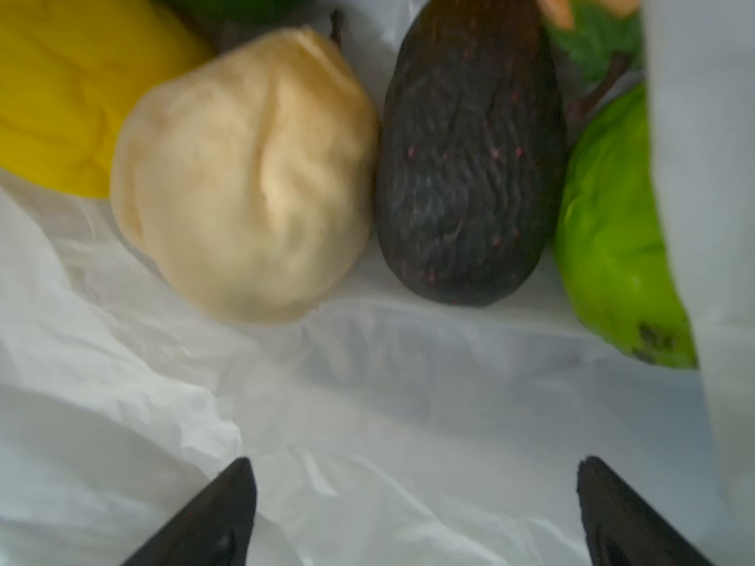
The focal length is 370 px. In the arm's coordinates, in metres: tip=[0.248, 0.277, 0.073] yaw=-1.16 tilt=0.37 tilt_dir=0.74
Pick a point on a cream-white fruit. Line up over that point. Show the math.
Cream-white fruit: pixel (245, 157)
Spot straight below the gripper: (438, 384)
Error right in the picture ≈ -0.049 m
Error up in the picture ≈ 0.078 m
Picture right, in the arm's axes = (cos(yaw), sin(yaw)) = (cos(-1.16), sin(-1.16)) = (0.399, -0.917)
Picture up, in the arm's axes = (-sin(yaw), cos(yaw)) = (0.917, 0.399)
Move = error right × picture right + error up × picture up = -0.049 × (0.399, -0.917) + 0.078 × (0.917, 0.399) = (0.052, 0.076) m
New position = tip + move = (0.248, 0.277) + (0.052, 0.076) = (0.300, 0.353) m
Length of the move = √(0.052² + 0.076²) = 0.092 m
Lined up to begin with (within 0.02 m)? 0.092 ≥ 0.02, so no
